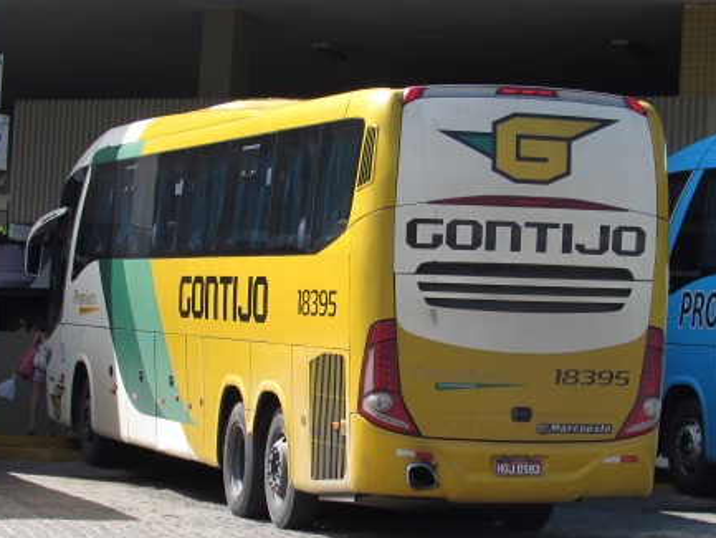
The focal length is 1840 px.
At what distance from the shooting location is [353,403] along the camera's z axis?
12.8 meters

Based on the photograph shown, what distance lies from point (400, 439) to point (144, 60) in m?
22.8

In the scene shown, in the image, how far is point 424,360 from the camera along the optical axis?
12763 mm

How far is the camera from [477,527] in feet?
49.3

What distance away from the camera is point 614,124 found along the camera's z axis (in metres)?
13.3

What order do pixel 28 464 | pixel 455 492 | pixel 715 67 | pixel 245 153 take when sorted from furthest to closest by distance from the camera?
pixel 715 67 > pixel 28 464 > pixel 245 153 > pixel 455 492

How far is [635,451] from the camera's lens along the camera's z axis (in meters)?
13.2

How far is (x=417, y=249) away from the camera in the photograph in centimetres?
1280

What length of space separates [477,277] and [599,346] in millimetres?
1048

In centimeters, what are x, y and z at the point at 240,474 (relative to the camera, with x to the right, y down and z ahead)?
(-97, 170, 1523)

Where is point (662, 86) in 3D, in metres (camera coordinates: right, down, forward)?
(5.78, -3.46, 34.92)

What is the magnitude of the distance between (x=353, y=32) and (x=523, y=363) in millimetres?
17562

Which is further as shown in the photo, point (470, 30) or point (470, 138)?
point (470, 30)

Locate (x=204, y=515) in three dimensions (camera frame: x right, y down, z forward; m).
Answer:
(-1.26, 2.03, 15.12)

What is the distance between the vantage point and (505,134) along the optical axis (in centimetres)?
1298

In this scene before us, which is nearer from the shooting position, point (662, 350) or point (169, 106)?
point (662, 350)

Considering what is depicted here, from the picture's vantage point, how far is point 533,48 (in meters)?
30.7

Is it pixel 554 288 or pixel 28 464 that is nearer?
pixel 554 288

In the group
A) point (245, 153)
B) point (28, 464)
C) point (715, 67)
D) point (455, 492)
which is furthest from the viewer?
point (715, 67)

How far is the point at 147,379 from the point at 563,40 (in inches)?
550

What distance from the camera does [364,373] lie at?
12.7 metres

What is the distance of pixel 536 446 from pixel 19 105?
61.2 ft

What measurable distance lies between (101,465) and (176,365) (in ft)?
11.0
